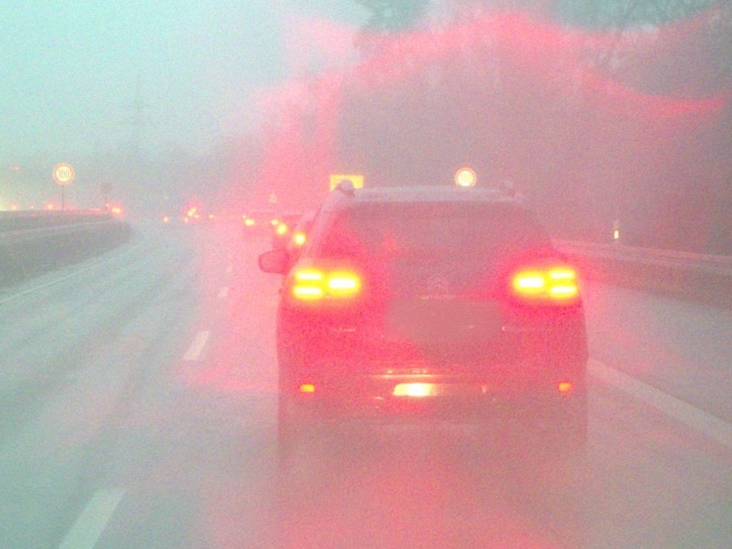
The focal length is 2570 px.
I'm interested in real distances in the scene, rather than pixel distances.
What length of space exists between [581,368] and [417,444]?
3.14ft

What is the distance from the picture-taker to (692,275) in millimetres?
13563

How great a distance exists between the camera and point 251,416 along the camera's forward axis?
1367 cm

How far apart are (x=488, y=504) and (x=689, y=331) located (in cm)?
142

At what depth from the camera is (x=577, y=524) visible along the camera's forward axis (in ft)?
44.4

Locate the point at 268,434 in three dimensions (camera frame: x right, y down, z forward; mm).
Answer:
(-514, 838, 13578)

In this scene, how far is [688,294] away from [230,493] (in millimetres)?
2657

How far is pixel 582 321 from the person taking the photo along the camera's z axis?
1379 cm

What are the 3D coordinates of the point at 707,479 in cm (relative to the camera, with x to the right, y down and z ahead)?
(182, 108, 1365)

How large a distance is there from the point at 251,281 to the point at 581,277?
5.76 feet

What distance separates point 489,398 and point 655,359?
0.92 meters

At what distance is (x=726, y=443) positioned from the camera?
13.7 meters

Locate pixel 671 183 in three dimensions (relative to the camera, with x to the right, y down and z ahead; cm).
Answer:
(162, -48, 1354)

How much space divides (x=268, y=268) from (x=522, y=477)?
174 cm

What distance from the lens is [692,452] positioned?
13.7 meters

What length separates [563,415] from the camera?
13.8 m

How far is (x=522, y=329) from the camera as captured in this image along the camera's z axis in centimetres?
1365

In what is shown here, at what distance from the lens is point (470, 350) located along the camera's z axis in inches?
535
